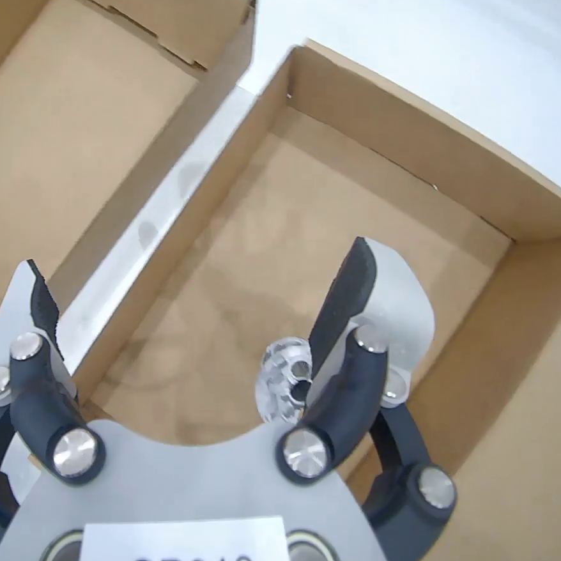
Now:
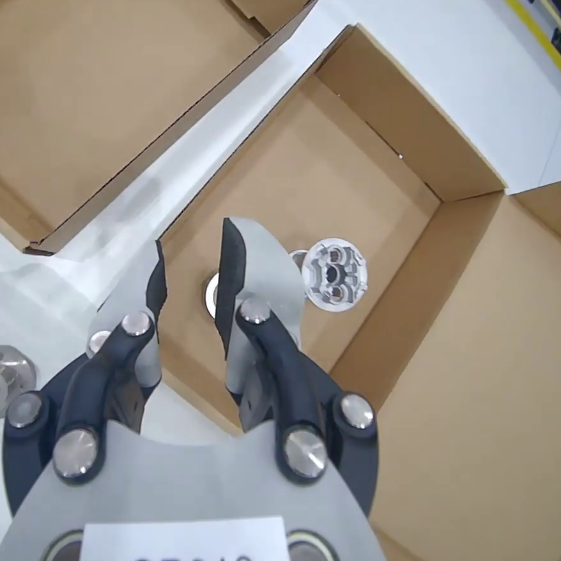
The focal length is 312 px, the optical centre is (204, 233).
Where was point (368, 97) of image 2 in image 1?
[361, 120]
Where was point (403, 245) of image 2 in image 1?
[450, 317]
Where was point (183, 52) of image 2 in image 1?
[128, 123]
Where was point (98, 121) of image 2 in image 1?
[54, 222]
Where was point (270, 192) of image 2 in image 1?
[247, 267]
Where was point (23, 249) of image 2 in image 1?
out of view
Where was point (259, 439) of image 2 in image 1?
on the gripper
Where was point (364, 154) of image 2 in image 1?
[375, 194]
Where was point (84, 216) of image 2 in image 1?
hidden
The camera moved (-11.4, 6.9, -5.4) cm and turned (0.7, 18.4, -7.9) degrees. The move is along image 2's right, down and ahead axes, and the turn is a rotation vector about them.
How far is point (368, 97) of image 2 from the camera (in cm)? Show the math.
In image 1: (361, 120)
Lens distortion: too large to triangulate
Depth ≈ 29.4 cm
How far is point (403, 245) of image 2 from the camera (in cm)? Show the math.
In image 1: (450, 317)
Lens distortion: too large to triangulate
Depth ≈ 31.2 cm
